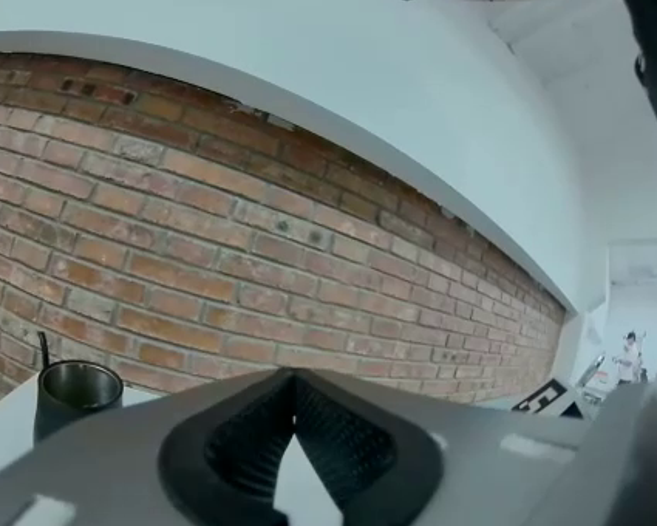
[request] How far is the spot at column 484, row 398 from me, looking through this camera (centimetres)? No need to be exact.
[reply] Maybe 98cm.
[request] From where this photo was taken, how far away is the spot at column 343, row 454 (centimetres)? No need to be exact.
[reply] It's about 7cm away.
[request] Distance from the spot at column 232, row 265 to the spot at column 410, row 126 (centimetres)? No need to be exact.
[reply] It's about 52cm.
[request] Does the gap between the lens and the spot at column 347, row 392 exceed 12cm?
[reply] no
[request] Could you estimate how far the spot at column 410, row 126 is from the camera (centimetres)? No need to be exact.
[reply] About 51cm.
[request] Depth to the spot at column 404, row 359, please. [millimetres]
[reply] Its depth is about 695mm.
